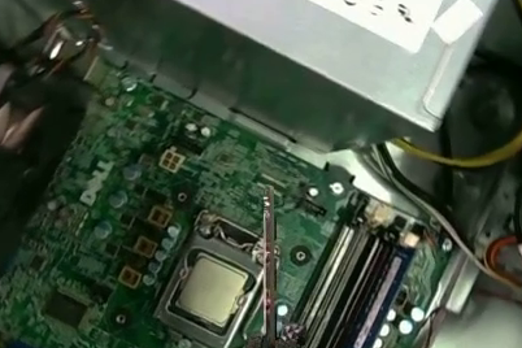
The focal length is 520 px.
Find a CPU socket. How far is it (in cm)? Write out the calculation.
Pixel: (212, 291)
Edges: (190, 337), (239, 227)
Span in pixels = sqrt((239 - 190)^2 + (337 - 227)^2) = 120 px
True span: about 6.6 cm
Depth = focal length * true span / span in pixels = 520 * 6.6 / 120 = 28.6 cm
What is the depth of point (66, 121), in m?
0.226
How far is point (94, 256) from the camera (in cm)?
28.6
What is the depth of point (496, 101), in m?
0.317
